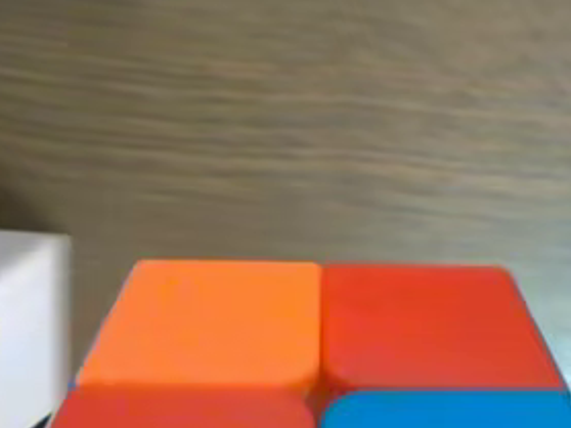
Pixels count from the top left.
How much further from the camera does point (410, 127) appear to be than point (332, 314) in inches? A rough figure will do. Leave out the unit. 5
How much further from the camera does point (498, 56) appear to be than point (463, 287) in inches? A rough figure will do. Leave out the unit. 4
How much further from the camera does point (132, 259) appear to be than point (342, 410) in inches? A rough figure will do. Leave out the unit. 6
What's the distance to point (97, 72) from the camera position in inches? A rough figure will do. Leave out the unit. 8
